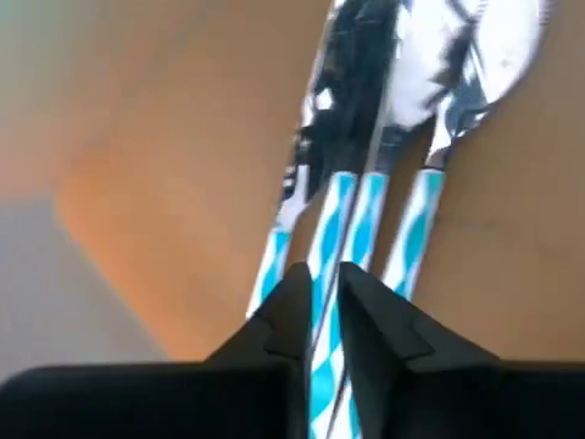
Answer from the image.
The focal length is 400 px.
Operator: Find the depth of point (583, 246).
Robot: 11.7cm.
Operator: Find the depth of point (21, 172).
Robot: 18.7cm.
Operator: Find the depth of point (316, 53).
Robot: 12.2cm.
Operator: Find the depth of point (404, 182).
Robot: 12.7cm.
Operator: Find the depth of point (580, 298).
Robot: 12.2cm.
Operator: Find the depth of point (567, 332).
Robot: 12.7cm.
